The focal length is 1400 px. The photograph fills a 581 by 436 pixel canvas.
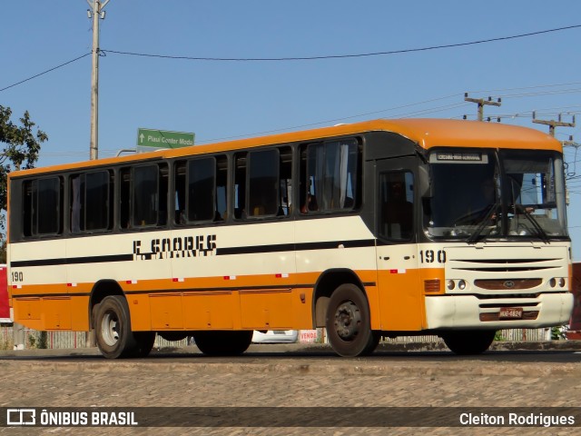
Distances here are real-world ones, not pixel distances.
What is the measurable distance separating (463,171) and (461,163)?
3.9 inches

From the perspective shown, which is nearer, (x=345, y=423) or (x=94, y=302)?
(x=345, y=423)

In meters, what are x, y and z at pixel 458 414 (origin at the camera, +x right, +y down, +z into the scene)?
(1.41, 1.64, 11.67)

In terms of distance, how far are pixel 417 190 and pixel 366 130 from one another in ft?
4.33

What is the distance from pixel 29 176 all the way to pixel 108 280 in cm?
319

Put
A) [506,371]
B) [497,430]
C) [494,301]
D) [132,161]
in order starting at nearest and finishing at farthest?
1. [497,430]
2. [506,371]
3. [494,301]
4. [132,161]

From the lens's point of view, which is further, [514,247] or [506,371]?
[514,247]

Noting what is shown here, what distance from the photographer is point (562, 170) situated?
1934 centimetres

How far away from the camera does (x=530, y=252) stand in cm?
1848

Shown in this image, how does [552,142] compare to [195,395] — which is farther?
[552,142]

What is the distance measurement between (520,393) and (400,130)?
7033 millimetres

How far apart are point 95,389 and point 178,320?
6.23 meters

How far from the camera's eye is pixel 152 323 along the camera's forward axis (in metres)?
22.8

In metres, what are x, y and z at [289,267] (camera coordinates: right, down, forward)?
(-0.02, 0.71, 20.16)

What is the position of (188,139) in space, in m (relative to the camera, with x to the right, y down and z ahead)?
(-3.09, -2.38, 42.34)

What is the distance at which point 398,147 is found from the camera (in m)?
18.6

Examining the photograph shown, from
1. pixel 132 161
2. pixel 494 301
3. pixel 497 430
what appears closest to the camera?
pixel 497 430

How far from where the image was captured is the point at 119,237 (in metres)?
23.5

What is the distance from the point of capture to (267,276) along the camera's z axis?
2055 centimetres

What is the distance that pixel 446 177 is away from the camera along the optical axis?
1831cm

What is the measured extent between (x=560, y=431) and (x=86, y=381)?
25.8 ft

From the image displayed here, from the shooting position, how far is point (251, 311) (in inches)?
822

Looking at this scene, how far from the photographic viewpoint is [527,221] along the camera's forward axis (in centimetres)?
1864
